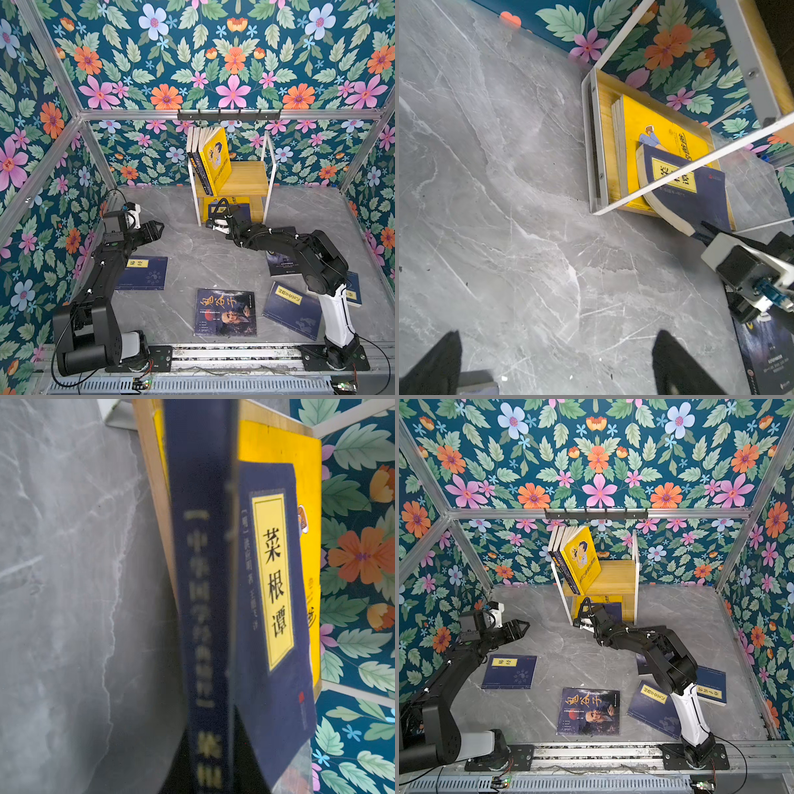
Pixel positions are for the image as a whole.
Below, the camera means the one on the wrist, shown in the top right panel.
Query: Along the approach axis, how far is the bright yellow paperback at (644,127) ahead of the jaws (m)?
Result: approximately 0.297 m
Query: What horizontal-and-vertical displacement aligns the gripper with the bright yellow paperback at (644,127) (m)?
Result: 0.122 m to the right and 0.014 m up
